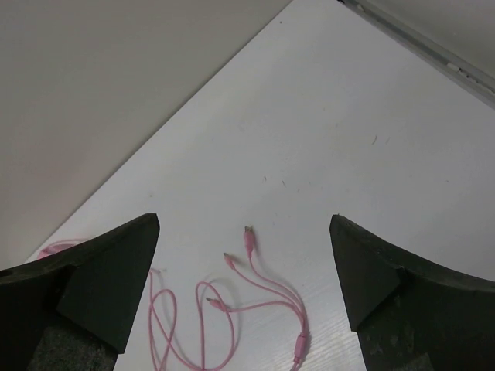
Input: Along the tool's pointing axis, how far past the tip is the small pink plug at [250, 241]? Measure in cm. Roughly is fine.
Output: Around 16 cm to go.
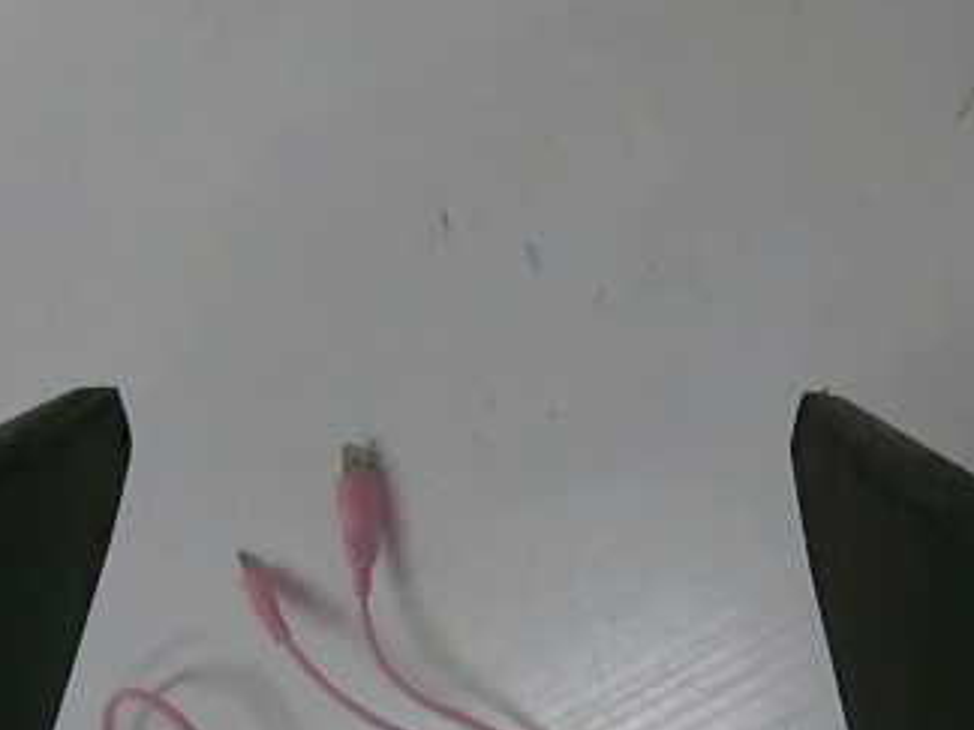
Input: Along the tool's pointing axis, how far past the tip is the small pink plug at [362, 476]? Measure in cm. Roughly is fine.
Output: Around 13 cm to go.
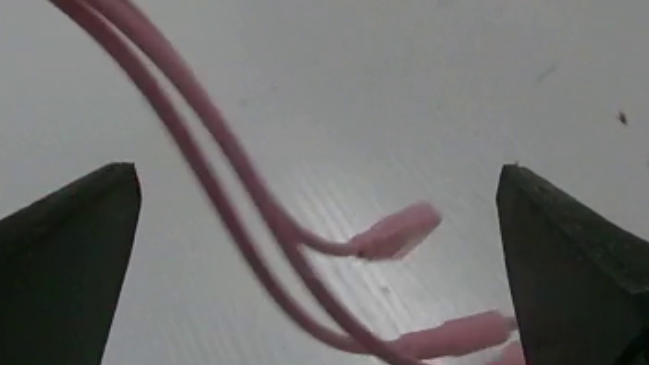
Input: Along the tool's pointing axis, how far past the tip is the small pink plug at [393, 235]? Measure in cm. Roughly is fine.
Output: Around 7 cm to go.
